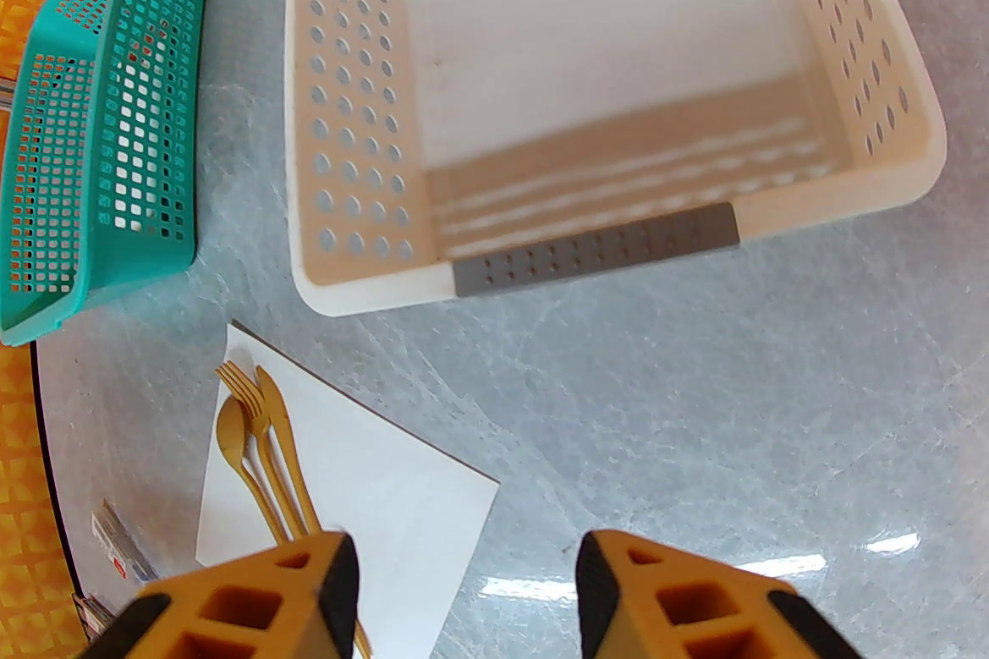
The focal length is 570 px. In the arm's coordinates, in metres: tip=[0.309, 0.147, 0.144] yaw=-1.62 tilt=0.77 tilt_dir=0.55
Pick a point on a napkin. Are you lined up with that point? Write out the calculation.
Napkin: at (381, 495)
Where the gripper would land if lowered straight down: (633, 420)
Gap right in the picture ≈ -0.128 m
Gap up in the picture ≈ -0.047 m
Picture right, in the arm's axes = (cos(yaw), sin(yaw)) = (cos(-1.62), sin(-1.62)) = (-0.049, -0.999)
Picture up, in the arm's axes = (-sin(yaw), cos(yaw)) = (0.999, -0.049)
Move = gap right × picture right + gap up × picture up = -0.128 × (-0.049, -0.999) + (-0.047) × (0.999, -0.049) = (-0.041, 0.130) m
Target = tip + move = (0.309, 0.147) + (-0.041, 0.130) = (0.268, 0.277) m
Length of the move = √((-0.041)² + 0.130²) = 0.136 m
Lined up (within 0.02 m)? 0.136 ≥ 0.02, so no
